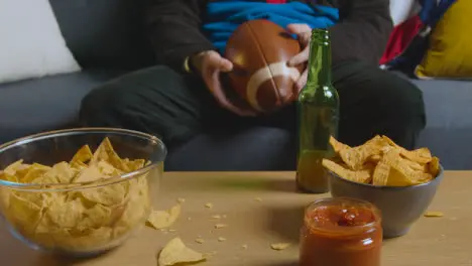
<question>How far away does the brown leather football sit from the point where this was shot? Answer in a sentence.</question>
<answer>The brown leather football sits about 1.67 meters away.</answer>
<question>which is deeper the bowl of tortilla chips at [386, 179] or the dark pants
Answer in a sentence.</question>
<answer>I'd go with the dark pants.</answer>
<question>Along the viewing direction, how far away is the gray ceramic bowl at [390, 201]? Tell me briefly.</question>
<answer>Close to 1.25 meters.</answer>
<question>How far away from the viewer does the glass beer bottle sit? Tell me briefly.</question>
<answer>1.43 meters, roughly.</answer>
<question>Find the distance between pixel [107, 213] and the camera. Answer in a sentence.</question>
<answer>It's 1.22 meters away.</answer>
<question>How far away from the viewer does pixel [77, 19] sit? Answer in a sentence.</question>
<answer>It's 2.24 meters away.</answer>
<question>distance camera pixel [449, 147]
Tell me briefly.</question>
<answer>1.88 meters or so.</answer>
<question>Camera distance of pixel [10, 109]? Tell me briefly.</question>
<answer>Maybe 1.91 meters.</answer>
